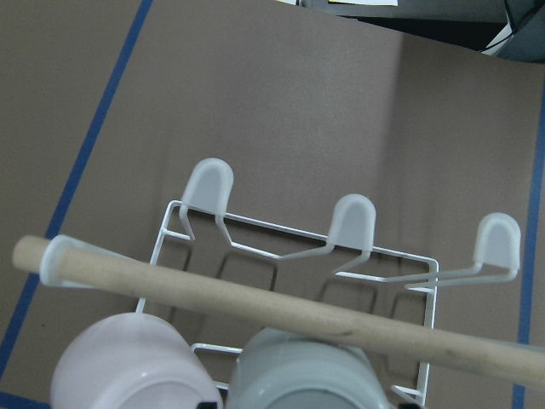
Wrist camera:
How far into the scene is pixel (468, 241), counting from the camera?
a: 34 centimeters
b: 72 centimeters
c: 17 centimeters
a

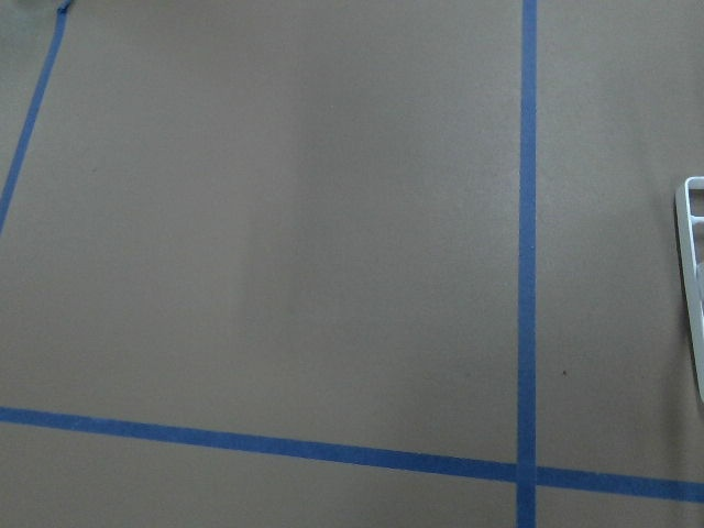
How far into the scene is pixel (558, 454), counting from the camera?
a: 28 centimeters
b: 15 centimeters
a

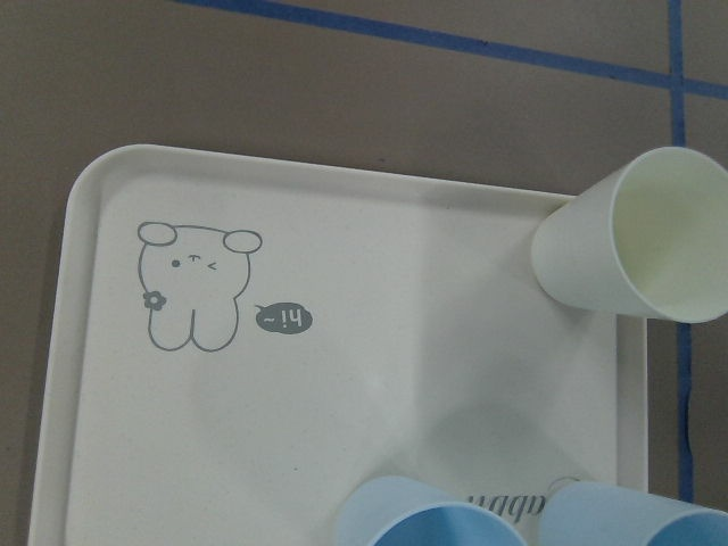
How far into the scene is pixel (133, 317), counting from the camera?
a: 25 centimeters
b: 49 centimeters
a

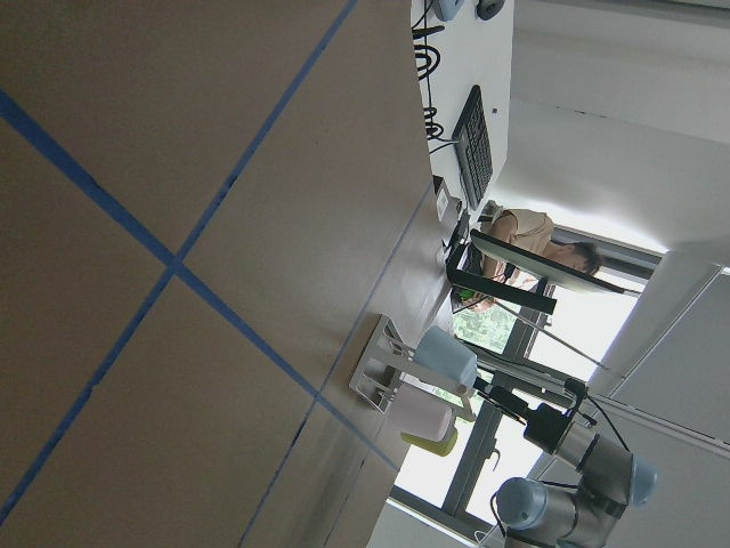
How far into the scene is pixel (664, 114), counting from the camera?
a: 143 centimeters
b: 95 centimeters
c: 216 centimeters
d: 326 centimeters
c

